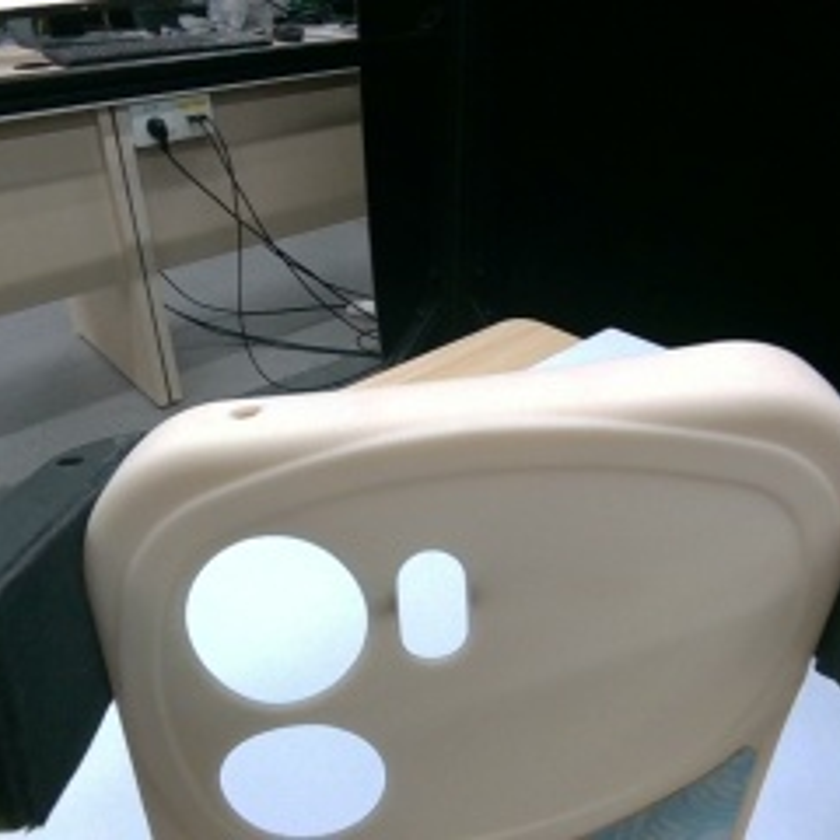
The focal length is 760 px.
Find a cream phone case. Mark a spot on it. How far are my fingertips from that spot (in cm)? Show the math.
Where the fingertips would meet: at (464, 471), depth ≈ 11.4 cm
Cream phone case: at (498, 551), depth ≈ 7.7 cm
Ahead = object depth − fingertip depth = 7.7 − 11.4 = -3.7 cm
Right of the fingertips ≈ 0.0 cm
Down from the fingertips ≈ 0.6 cm
Straight-line distance = √(ahead² + right² + down²) = √((-3.7)² + 0.0² + 0.6²) = 3.7 cm
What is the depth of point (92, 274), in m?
1.60
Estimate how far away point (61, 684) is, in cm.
7.4
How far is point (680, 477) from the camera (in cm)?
7.6
